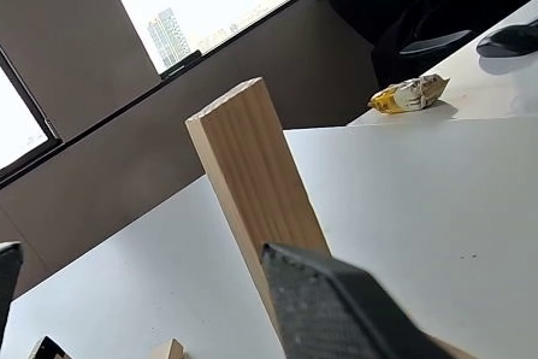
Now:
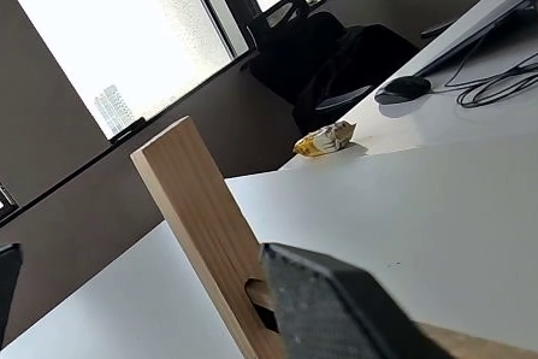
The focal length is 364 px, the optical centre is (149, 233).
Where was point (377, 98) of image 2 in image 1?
[479, 48]
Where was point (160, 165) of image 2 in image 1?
[218, 134]
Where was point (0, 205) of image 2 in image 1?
[45, 137]
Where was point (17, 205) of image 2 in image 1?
[61, 139]
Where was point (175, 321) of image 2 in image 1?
[210, 280]
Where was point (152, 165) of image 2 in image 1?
[208, 134]
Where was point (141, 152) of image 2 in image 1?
[198, 120]
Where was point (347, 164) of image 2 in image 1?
[430, 127]
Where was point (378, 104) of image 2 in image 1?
[479, 56]
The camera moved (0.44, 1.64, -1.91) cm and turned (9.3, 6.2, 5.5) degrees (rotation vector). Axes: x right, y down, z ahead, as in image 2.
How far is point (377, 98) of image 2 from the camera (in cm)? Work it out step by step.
Same point in image 1: (479, 48)
Lens distortion: small
Without the rotation = (479, 48) rotated by (-9.3, -6.2, -5.5) degrees = (382, 104)
Shift in y = 104 - 98 = 6 px, too small to triangulate
Depth by eye: about 73.7 cm
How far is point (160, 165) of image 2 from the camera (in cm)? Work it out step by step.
Same point in image 1: (218, 134)
Lens distortion: small
Without the rotation = (218, 134) rotated by (-9.3, -6.2, -5.5) degrees = (170, 192)
Shift in y = 192 - 165 = 27 px
Pixels from centre = 192 - 233 = -41 px
Depth = (focal length * move down - pixels from centre * move ahead) / shift = (364 * 1.64 - (-41) * (-1.91)) / 27 = (596.96 - 78.31) / 27 = 518.65 / 27 = 19.2 cm
